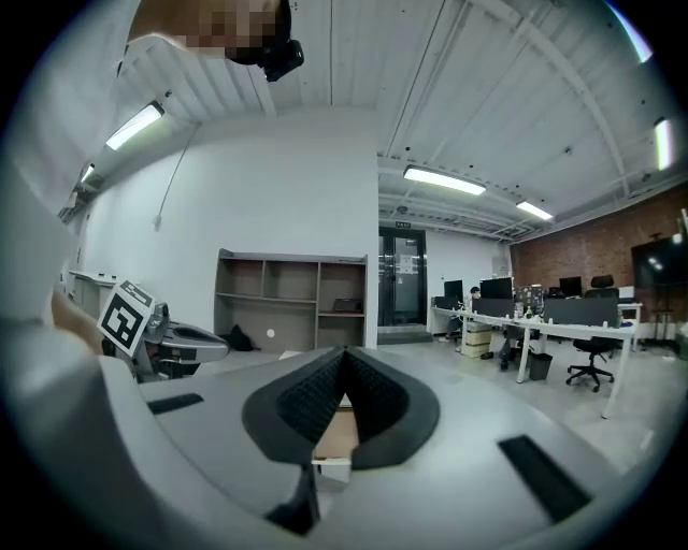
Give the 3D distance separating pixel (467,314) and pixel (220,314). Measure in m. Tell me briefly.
The distance separating pixel (467,314) and pixel (220,314) is roughly 3.204 m.
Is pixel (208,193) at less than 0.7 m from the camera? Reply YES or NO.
NO
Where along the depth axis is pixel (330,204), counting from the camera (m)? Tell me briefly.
Pixel (330,204) has a depth from the camera of 1.033 m.
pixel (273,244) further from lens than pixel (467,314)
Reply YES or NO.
NO
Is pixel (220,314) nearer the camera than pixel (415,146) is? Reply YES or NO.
YES
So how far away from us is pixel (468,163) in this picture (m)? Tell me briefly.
Looking through the camera, pixel (468,163) is about 1.765 m away.
